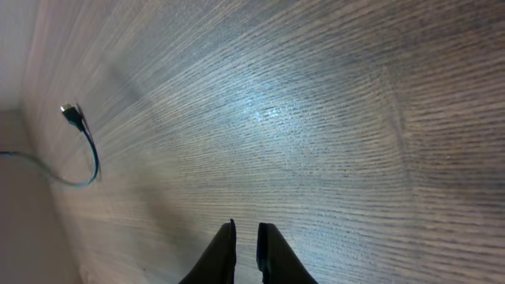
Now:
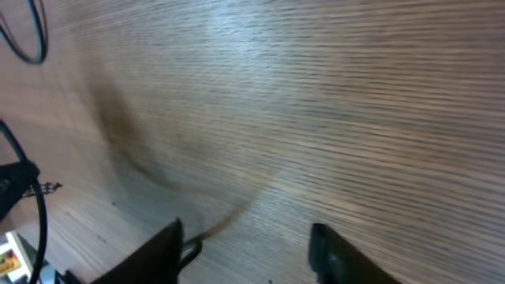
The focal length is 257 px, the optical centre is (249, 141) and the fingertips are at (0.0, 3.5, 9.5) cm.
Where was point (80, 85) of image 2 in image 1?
[126, 189]
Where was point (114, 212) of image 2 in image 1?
[145, 276]
